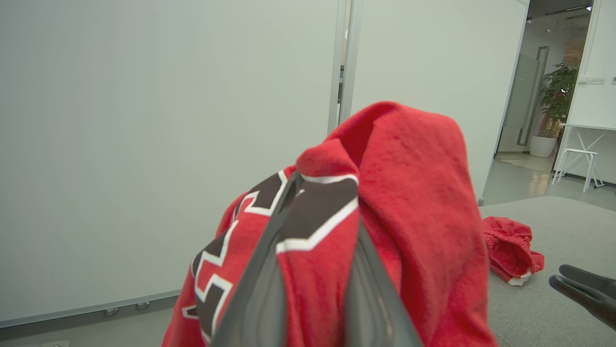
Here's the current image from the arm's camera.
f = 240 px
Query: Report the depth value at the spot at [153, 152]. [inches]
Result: I'd estimate 23.7 inches.
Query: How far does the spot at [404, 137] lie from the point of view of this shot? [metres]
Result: I'd estimate 0.095 metres.
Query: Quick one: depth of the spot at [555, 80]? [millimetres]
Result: The spot at [555, 80] sits about 3668 millimetres away.
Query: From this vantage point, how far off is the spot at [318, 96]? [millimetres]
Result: About 756 millimetres.
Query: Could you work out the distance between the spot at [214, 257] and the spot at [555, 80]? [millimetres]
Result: It's about 5593 millimetres.
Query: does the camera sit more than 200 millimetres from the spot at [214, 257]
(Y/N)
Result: N
